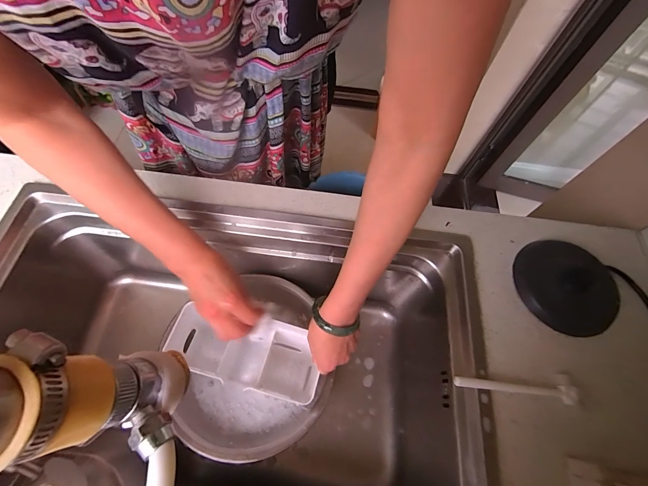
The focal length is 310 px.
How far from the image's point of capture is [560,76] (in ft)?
3.455

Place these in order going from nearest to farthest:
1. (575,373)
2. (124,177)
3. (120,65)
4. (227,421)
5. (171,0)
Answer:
(171,0), (120,65), (124,177), (575,373), (227,421)

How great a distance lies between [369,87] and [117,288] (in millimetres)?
1608

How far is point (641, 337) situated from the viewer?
17.32 inches

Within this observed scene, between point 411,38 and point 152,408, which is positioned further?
point 411,38

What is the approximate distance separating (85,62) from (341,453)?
625mm

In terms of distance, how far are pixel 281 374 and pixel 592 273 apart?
511 millimetres

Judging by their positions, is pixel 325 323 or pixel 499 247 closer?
pixel 325 323

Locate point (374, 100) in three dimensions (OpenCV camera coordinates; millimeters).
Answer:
(277, -783, 1718)

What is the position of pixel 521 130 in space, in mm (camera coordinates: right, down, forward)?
(814, -465, 1304)

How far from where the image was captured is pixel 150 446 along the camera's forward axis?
0.387 feet

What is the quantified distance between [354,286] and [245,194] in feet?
0.793

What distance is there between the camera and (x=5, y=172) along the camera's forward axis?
0.465 meters

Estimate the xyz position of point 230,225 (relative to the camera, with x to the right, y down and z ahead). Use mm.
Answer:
(-143, -26, 467)

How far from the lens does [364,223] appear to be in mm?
340

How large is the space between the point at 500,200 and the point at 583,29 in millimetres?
778

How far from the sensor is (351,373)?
23.20 inches

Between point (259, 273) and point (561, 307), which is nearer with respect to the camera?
point (561, 307)

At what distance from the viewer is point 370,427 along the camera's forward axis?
0.546 meters

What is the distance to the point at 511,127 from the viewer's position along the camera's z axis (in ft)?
4.174

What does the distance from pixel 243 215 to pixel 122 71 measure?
226 millimetres

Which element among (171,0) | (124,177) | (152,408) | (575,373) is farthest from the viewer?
(575,373)

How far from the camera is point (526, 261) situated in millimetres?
464
